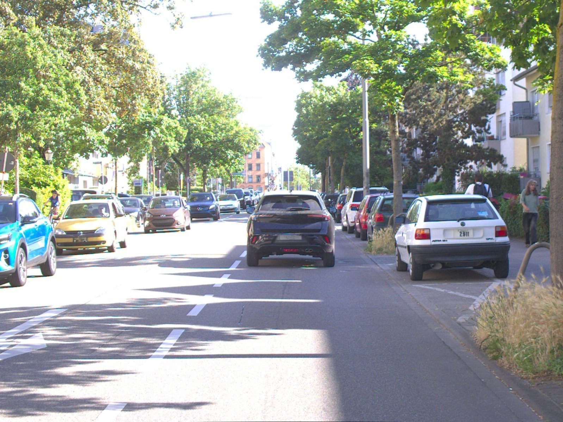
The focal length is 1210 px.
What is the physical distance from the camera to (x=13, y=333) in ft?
41.2

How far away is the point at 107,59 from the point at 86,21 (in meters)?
1.52

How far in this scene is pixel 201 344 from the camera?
11774mm

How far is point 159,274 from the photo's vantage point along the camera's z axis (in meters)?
21.4

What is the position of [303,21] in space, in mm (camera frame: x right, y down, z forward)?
(536, -4561, 29205)

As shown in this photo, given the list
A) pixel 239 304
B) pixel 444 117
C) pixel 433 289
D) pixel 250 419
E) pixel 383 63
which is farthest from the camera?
pixel 444 117

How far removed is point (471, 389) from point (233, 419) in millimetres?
2268

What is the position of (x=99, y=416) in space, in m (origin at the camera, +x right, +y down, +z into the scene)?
(-1.22, 1.37, 8.09)

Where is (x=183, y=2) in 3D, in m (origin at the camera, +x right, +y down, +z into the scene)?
(-3.64, -7.71, 45.00)

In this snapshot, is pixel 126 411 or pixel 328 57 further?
pixel 328 57

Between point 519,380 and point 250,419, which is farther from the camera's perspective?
point 519,380

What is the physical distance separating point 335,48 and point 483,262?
412 inches

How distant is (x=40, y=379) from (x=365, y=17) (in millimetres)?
20054

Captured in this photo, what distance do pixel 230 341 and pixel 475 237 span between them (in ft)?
26.7

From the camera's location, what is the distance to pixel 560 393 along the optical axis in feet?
29.7

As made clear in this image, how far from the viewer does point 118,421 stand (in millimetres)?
7904

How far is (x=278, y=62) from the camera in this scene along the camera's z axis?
106 ft

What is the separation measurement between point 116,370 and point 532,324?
365 cm

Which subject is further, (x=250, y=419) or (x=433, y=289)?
(x=433, y=289)

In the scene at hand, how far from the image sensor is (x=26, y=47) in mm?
35265

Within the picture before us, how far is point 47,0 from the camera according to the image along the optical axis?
4079cm

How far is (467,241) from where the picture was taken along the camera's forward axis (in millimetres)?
19349

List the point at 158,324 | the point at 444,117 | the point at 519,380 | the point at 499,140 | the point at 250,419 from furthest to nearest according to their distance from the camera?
the point at 499,140, the point at 444,117, the point at 158,324, the point at 519,380, the point at 250,419
